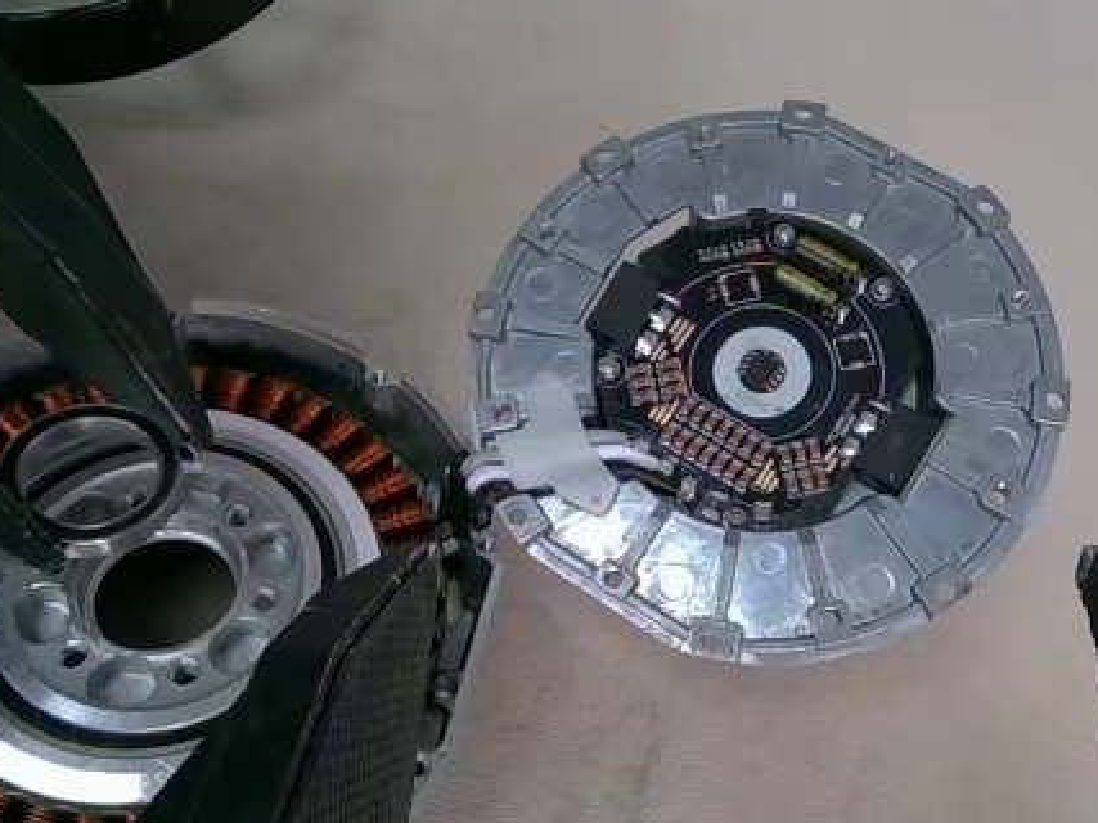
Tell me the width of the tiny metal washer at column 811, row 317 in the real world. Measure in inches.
3.5 inches
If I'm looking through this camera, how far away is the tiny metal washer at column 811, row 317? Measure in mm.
162 millimetres
